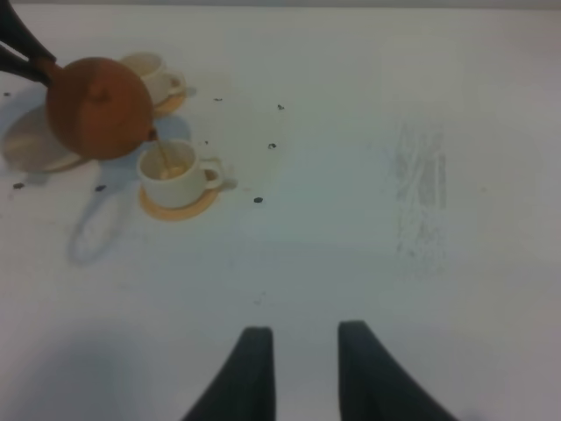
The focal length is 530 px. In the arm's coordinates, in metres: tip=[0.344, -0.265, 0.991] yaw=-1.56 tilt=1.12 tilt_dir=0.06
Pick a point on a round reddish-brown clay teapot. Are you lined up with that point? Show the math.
Round reddish-brown clay teapot: at (100, 110)
Going straight down, the gripper lands: below the image
Gap right in the image: about -0.147 m
Gap up in the image: about 0.275 m
Image right, in the arm's axes = (cos(yaw), sin(yaw)) = (cos(-1.56), sin(-1.56)) = (0.011, -1.000)
Image up, in the arm's axes = (-sin(yaw), cos(yaw)) = (1.000, 0.011)
Move = gap right * image right + gap up * image up = -0.147 * (0.011, -1.000) + 0.275 * (1.000, 0.011) = (0.273, 0.150) m
Target = tip + move = (0.344, -0.265) + (0.273, 0.150) = (0.617, -0.115) m
Length of the move = sqrt(0.273^2 + 0.150^2) = 0.311 m
Lined up (within 0.02 m)? 0.311 >= 0.02, so no
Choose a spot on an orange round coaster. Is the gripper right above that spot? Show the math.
Orange round coaster: at (164, 214)
Going straight down, the gripper lands: below the image
Gap right in the image: about -0.122 m
Gap up in the image: about 0.255 m
Image right, in the arm's axes = (cos(yaw), sin(yaw)) = (cos(-1.56), sin(-1.56)) = (0.011, -1.000)
Image up, in the arm's axes = (-sin(yaw), cos(yaw)) = (1.000, 0.011)
Move = gap right * image right + gap up * image up = -0.122 * (0.011, -1.000) + 0.255 * (1.000, 0.011) = (0.254, 0.125) m
Target = tip + move = (0.344, -0.265) + (0.254, 0.125) = (0.598, -0.140) m
Length of the move = sqrt(0.254^2 + 0.125^2) = 0.283 m
Lined up (within 0.02 m)? 0.283 >= 0.02, so no
